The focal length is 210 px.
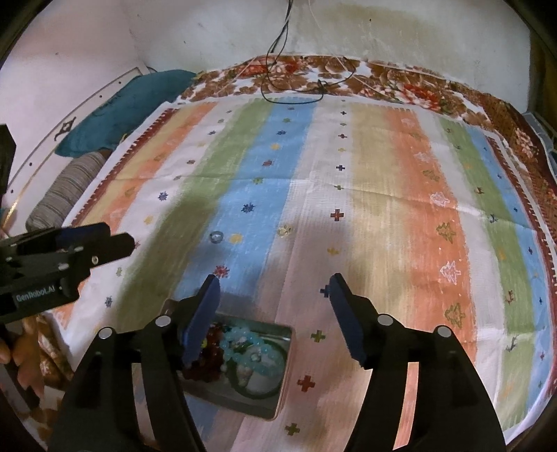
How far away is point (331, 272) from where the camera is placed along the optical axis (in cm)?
26.0

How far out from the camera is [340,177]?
353mm

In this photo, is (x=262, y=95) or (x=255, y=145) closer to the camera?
(x=255, y=145)

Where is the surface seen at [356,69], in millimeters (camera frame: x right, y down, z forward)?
(298, -598, 604)

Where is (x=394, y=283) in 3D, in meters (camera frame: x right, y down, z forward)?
(0.149, 0.072, 0.237)

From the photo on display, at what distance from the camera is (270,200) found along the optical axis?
0.346 metres

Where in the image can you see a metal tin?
(284, 351)

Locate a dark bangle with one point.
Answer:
(272, 391)

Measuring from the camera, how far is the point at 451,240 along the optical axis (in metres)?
0.255

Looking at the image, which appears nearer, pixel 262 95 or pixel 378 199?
pixel 378 199

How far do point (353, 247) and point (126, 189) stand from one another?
51.8 cm

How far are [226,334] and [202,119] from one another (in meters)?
0.602

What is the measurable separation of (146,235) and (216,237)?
142 mm

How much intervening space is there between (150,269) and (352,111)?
0.590 m

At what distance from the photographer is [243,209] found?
342 mm

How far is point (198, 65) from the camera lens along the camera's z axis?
804 millimetres

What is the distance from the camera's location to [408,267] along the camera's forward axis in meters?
0.247

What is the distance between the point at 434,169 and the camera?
345 millimetres

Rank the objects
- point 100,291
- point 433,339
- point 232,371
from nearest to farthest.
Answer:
point 433,339 < point 232,371 < point 100,291
